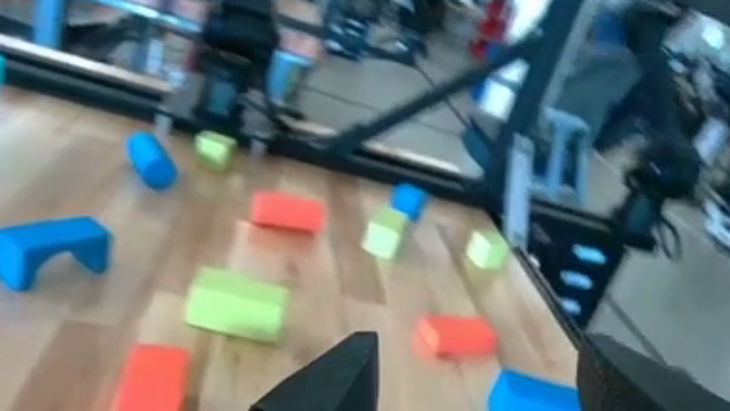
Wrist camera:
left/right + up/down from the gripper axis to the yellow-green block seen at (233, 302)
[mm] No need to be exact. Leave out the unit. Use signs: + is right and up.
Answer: (-143, -110)
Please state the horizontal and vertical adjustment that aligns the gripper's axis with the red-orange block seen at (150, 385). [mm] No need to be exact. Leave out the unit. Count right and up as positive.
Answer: (-155, -112)
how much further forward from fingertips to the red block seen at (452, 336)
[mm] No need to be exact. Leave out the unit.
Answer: 341
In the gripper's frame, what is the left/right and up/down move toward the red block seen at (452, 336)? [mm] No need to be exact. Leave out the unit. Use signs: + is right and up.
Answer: (4, -170)
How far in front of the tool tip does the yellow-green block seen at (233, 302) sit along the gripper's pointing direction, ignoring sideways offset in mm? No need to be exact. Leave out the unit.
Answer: 273
